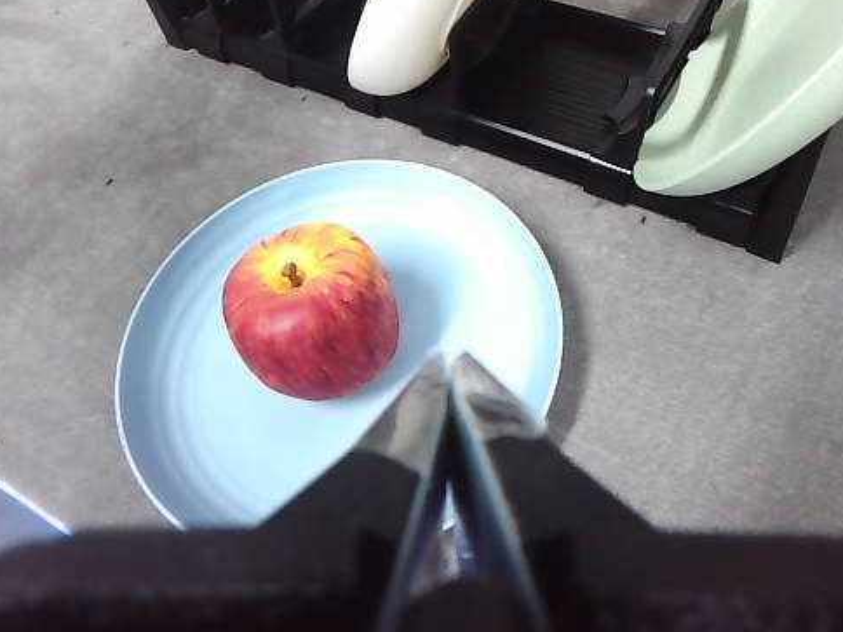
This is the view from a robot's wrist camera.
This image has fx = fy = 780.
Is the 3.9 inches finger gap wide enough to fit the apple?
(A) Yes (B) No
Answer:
(A)
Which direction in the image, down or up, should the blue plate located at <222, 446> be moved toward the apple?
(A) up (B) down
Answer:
(A)
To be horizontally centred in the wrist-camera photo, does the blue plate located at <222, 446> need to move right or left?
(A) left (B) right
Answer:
(B)
